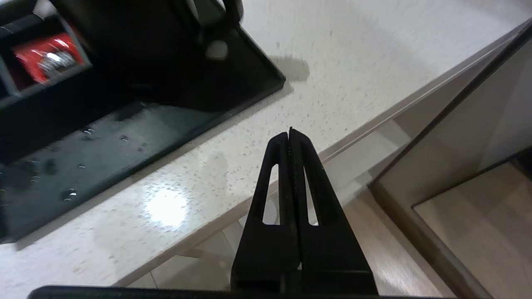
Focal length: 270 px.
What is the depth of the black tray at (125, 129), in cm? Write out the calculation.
Actual size: about 12.5 cm
Endpoints: (90, 68), (146, 164)
Size in the image = sqrt((146 - 90)^2 + (164 - 68)^2) = 111 px
Distance = focal length * actual size / size in the image = 270 * 12.5 / 111 = 30.4 cm
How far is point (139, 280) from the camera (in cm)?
26.8
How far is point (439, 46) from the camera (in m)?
0.357
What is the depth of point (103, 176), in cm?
30.3
